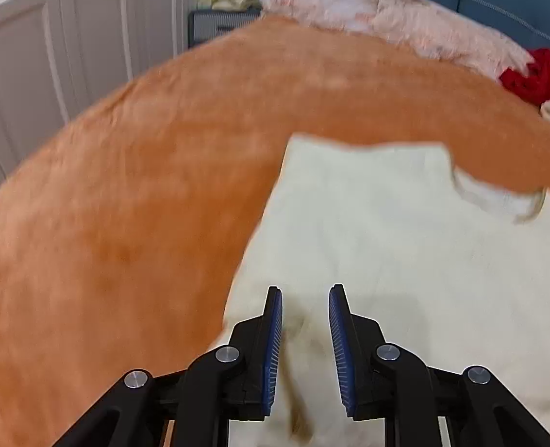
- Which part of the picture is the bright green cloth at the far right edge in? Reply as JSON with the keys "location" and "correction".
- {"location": "upper right", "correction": "the cloth-like item there is red, not green"}
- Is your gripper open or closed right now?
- Open, with a gap between the fingers.
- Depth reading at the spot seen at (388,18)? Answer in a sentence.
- Measured from the camera, the spot seen at (388,18) is 0.889 m away.
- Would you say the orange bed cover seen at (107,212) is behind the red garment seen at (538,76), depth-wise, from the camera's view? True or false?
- False.
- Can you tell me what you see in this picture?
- A white garment or piece of cloth lies spread out on an orange-brown surface beneath two dark gripper fingers, with a pale pink rumpled fabric and something red at the far edge.
